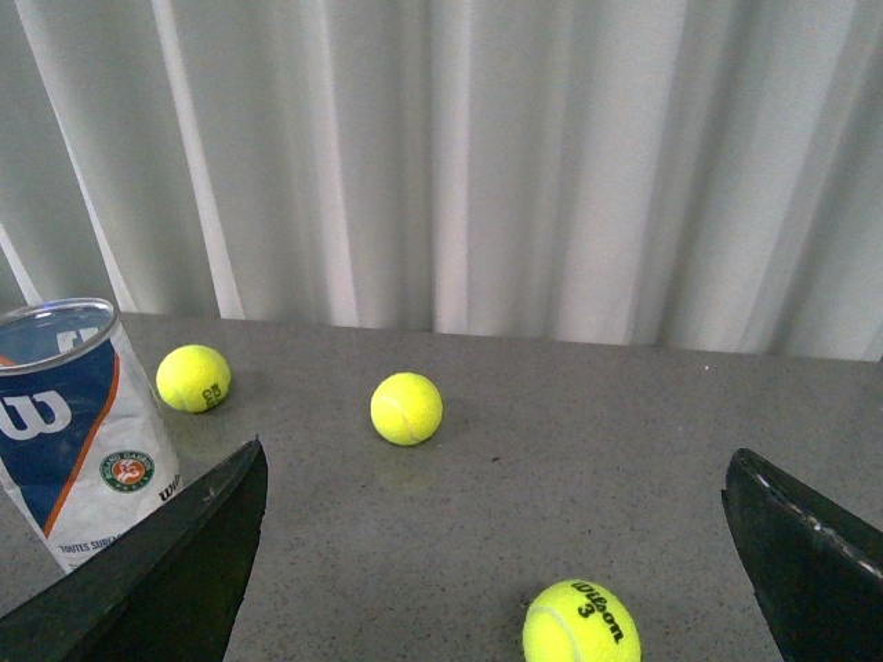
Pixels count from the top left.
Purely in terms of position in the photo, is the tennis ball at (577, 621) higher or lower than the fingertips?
Lower
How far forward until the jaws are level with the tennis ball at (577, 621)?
Approximately 10.9 centimetres
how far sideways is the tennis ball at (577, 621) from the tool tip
Right: 6.7 centimetres
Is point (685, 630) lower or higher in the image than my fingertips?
Lower
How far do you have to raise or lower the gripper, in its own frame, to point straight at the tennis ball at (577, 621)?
Down: 22.1 centimetres
